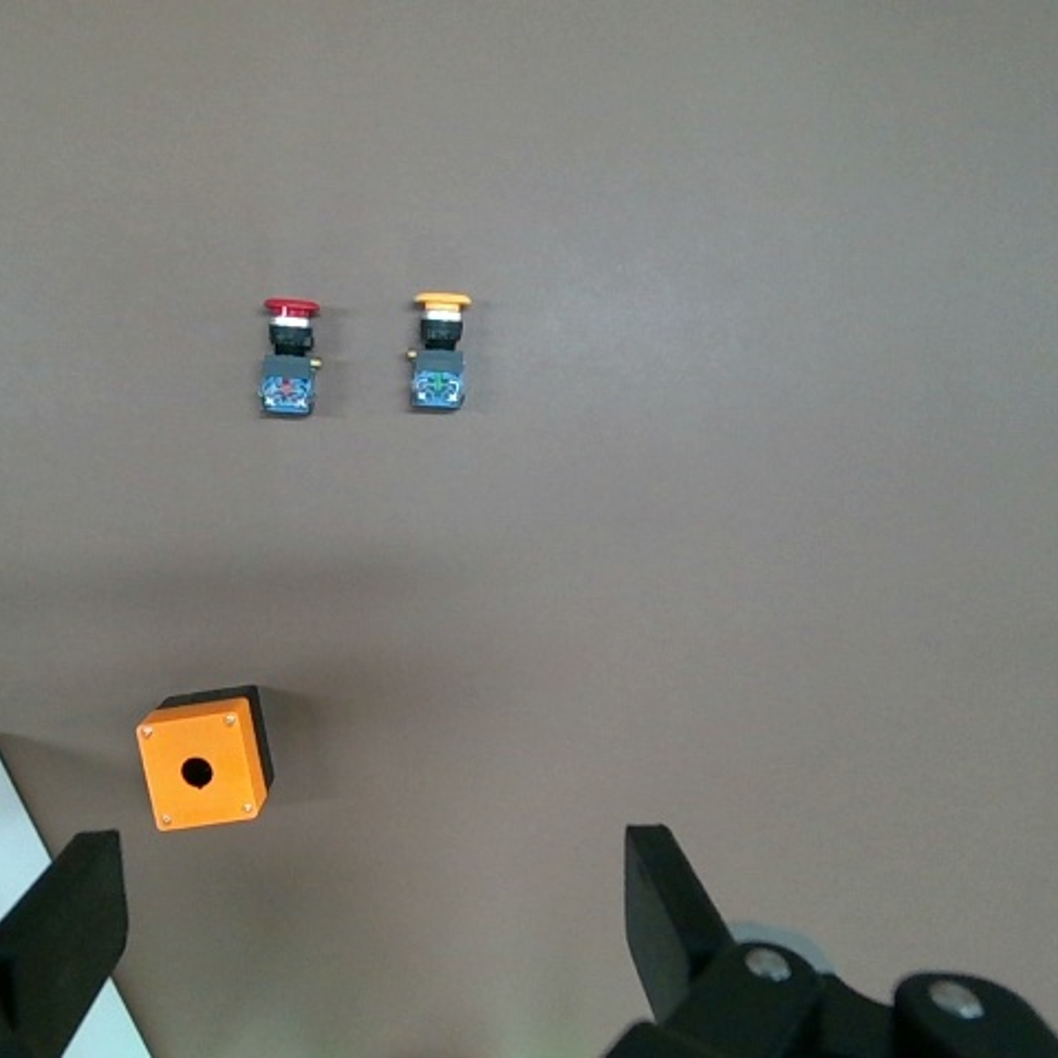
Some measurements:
> Is a finger opening of 100 mm wide enough for the orange box at 208,761?
yes
> The location of the red cap at 285,307: how do I move the orange box at 208,761 there, using the camera's left/right, up/down and forward/back? Use millimetres. Count right and down and forward as positive.
53, -308, -4
